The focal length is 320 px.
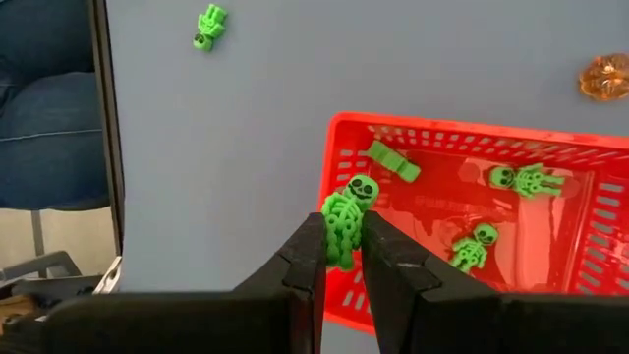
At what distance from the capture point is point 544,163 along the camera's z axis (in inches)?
6.67

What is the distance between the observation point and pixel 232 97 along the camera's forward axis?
0.247 m

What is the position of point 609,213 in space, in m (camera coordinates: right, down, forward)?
(0.148, 0.019, 0.157)

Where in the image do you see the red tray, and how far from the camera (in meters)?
[580, 162], 0.157 meters

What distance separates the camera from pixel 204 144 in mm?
259

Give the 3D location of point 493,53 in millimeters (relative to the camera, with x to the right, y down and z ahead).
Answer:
(104, -71, 182)

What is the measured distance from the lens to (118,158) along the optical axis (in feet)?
0.966

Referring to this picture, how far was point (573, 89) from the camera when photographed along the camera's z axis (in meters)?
0.170

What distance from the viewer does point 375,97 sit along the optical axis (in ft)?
0.682

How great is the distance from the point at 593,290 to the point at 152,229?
1.032 ft

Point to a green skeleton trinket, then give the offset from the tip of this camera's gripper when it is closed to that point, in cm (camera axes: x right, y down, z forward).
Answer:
(344,218), offset (-0.1, -0.5, -0.7)

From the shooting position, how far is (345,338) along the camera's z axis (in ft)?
0.745

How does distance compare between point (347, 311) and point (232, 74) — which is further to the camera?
point (232, 74)

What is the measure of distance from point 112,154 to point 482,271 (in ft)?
1.044

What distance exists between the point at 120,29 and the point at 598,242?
15.06 inches

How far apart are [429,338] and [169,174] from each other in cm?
26.3

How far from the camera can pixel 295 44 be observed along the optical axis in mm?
225

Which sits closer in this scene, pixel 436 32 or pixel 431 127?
pixel 431 127

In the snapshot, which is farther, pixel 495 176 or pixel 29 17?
pixel 29 17
